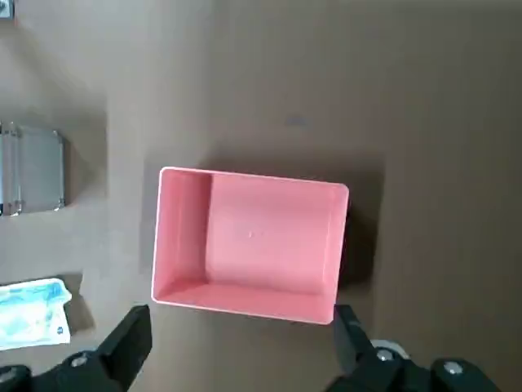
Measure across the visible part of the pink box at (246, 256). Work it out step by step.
True span ≈ 25.8 cm
Endpoints: (241, 314), (255, 176)
Span in pixels = √((255 − 241)² + (314 − 176)²) = 139 px
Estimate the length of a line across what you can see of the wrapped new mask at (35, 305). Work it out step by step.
True span ≈ 14.2 cm
Endpoints: (35, 279), (35, 345)
Span in pixels = 345 − 279 = 66 px
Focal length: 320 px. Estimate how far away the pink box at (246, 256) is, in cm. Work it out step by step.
Depth = focal length × true span ÷ span in pixels = 320 × 25.8 ÷ 139 = 59.4 cm
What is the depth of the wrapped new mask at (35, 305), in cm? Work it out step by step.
Depth = focal length × true span ÷ span in pixels = 320 × 14.2 ÷ 66 = 68.8 cm
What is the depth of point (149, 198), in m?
0.646
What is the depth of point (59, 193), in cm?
64.0
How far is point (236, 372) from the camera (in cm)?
65.8
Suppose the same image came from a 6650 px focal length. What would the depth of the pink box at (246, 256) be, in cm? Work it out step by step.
Depth = focal length × true span ÷ span in pixels = 6650 × 25.8 ÷ 139 = 1234.3 cm
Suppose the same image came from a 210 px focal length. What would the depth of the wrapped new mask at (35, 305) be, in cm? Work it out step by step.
Depth = focal length × true span ÷ span in pixels = 210 × 14.2 ÷ 66 = 45.2 cm
